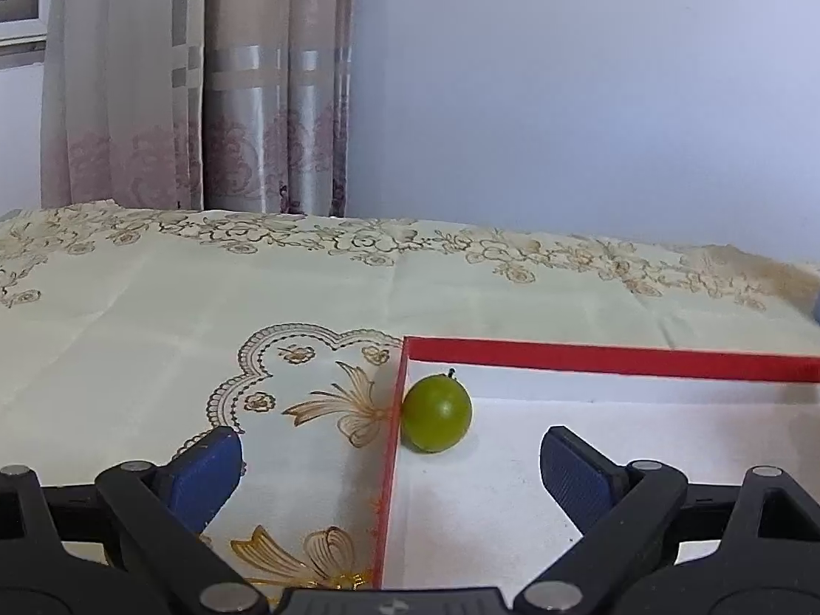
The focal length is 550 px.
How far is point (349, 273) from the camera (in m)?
0.444
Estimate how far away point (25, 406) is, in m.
0.260
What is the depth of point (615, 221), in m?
1.119
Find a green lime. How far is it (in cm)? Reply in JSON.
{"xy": [435, 409], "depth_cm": 24.9}
